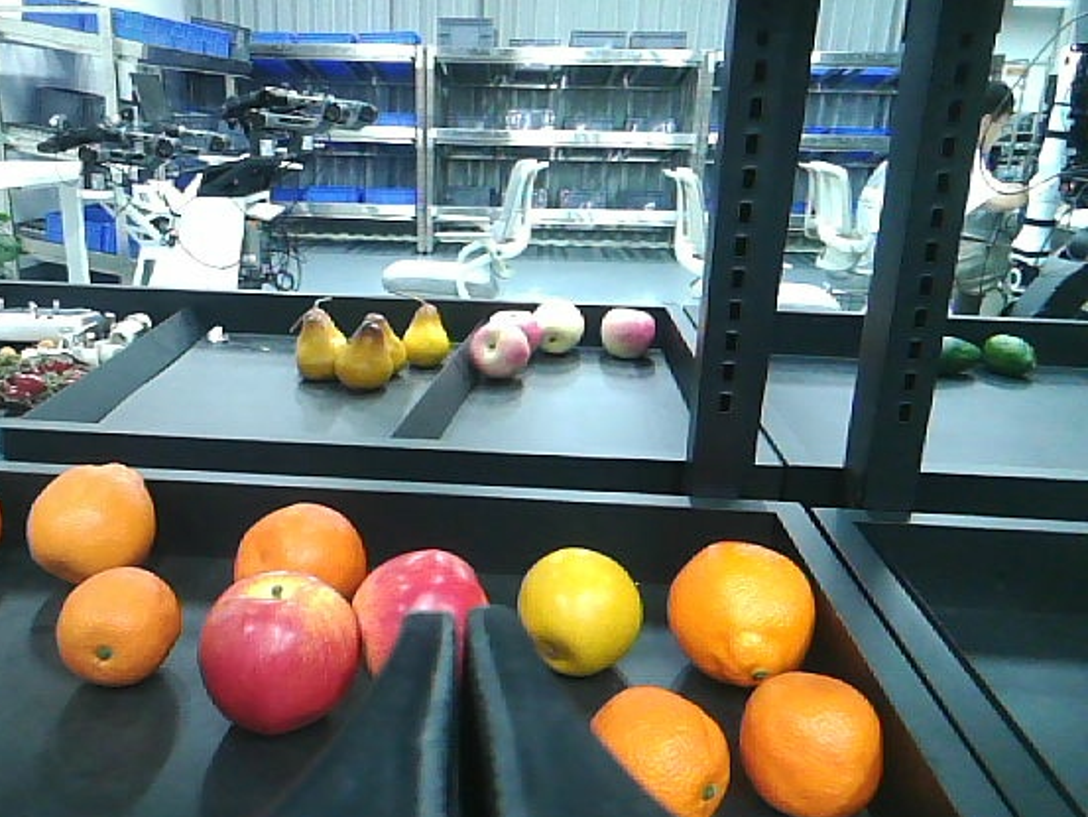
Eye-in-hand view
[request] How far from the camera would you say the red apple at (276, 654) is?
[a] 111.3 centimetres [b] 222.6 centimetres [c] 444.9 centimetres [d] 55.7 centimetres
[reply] d
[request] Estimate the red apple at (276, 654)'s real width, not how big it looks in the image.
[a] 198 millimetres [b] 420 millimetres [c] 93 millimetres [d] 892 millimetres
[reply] c
